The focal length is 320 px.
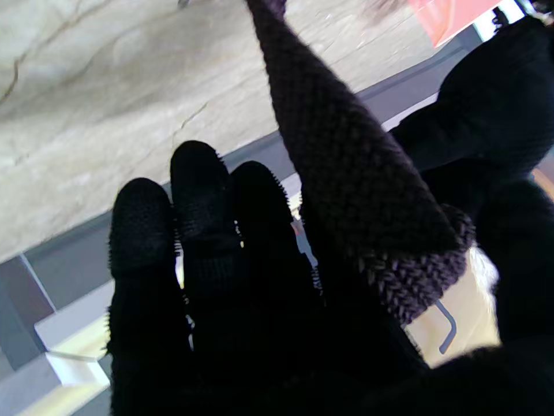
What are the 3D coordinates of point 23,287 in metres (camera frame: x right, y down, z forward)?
(-0.284, 0.089, 0.379)

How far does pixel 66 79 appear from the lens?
0.681 feet

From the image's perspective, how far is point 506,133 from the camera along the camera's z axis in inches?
5.33

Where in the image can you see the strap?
(352, 173)

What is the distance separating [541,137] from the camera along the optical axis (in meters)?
0.133

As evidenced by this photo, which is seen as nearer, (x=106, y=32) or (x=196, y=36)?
(x=106, y=32)

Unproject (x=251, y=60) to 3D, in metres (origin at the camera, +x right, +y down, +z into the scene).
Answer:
(-0.024, -0.144, 0.312)

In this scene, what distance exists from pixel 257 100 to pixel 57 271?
0.316 m

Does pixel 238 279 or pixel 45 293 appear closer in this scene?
pixel 238 279

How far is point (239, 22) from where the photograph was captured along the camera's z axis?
25.3cm

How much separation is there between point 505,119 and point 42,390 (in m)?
0.458

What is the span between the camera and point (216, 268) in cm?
9.6

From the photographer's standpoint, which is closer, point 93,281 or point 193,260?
point 193,260

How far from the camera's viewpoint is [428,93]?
756 mm

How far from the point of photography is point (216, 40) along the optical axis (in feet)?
0.839

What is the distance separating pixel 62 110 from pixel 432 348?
21.29 inches

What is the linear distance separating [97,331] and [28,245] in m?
0.129

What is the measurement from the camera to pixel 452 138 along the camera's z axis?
0.141 metres
